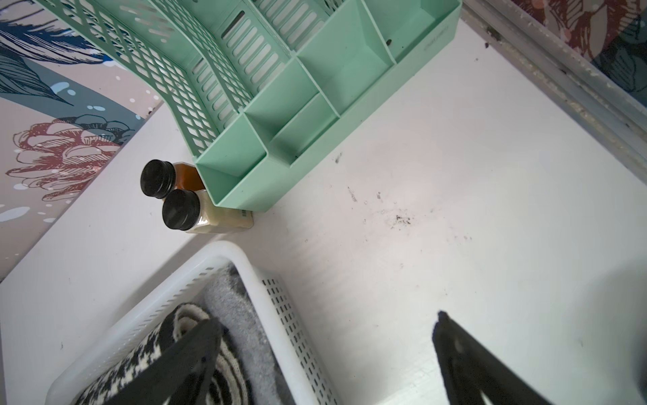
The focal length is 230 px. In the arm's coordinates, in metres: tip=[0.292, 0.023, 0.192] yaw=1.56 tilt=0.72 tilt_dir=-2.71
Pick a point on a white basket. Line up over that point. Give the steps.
White basket: at (167, 291)
Where the gripper would land: (379, 275)
Offset right in the image ~ -0.208 m
Offset up in the image ~ -0.015 m
Image right, in the arm's axes = (cos(yaw), sin(yaw)) = (cos(1.56), sin(1.56)) = (0.011, 1.000)
Image up, in the arm's axes = (-sin(yaw), cos(yaw)) = (-1.000, 0.011)
Move = offset right * image right + offset up * image up = -0.208 * (0.011, 1.000) + (-0.015) * (-1.000, 0.011) = (0.013, -0.208) m
Target = tip + move = (0.292, 0.023) + (0.013, -0.208) = (0.305, -0.185) m
Length of the move = sqrt(0.013**2 + (-0.208)**2) = 0.208 m
Already lined up (within 0.02 m)? 0.208 >= 0.02, so no
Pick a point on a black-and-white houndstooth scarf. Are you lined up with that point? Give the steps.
Black-and-white houndstooth scarf: at (227, 387)
Where the gripper would land: (379, 275)
Offset right in the image ~ -0.146 m
Offset up in the image ~ -0.102 m
Image right, in the arm's axes = (cos(yaw), sin(yaw)) = (cos(1.56), sin(1.56)) = (0.011, 1.000)
Image up, in the arm's axes = (-sin(yaw), cos(yaw)) = (-1.000, 0.011)
Move = offset right * image right + offset up * image up = -0.146 * (0.011, 1.000) + (-0.102) * (-1.000, 0.011) = (0.100, -0.147) m
Target = tip + move = (0.292, 0.023) + (0.100, -0.147) = (0.392, -0.124) m
Length of the move = sqrt(0.100**2 + (-0.147)**2) = 0.178 m
Lined up (within 0.02 m)? 0.178 >= 0.02, so no
